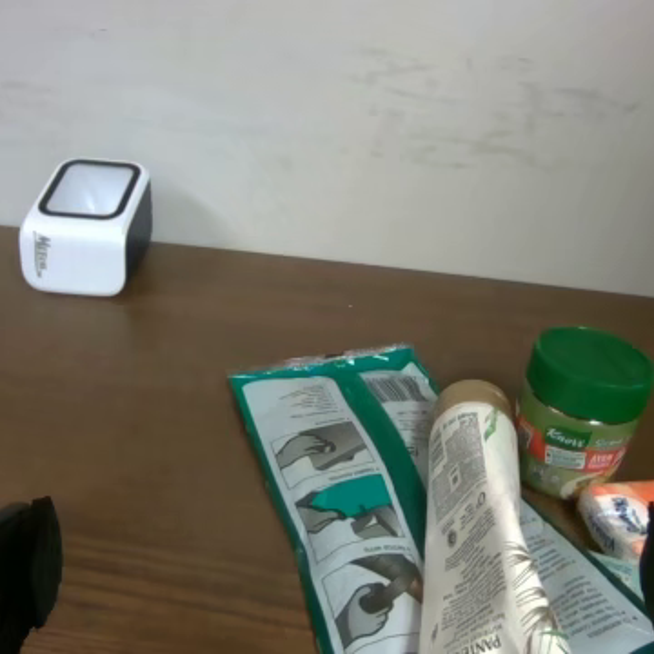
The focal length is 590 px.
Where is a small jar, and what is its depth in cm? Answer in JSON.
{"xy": [585, 393], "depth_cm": 30.8}
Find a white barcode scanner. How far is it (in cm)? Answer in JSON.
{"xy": [84, 235], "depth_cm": 49.1}
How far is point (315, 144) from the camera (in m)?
0.574
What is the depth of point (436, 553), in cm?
27.3
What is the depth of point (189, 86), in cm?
55.8
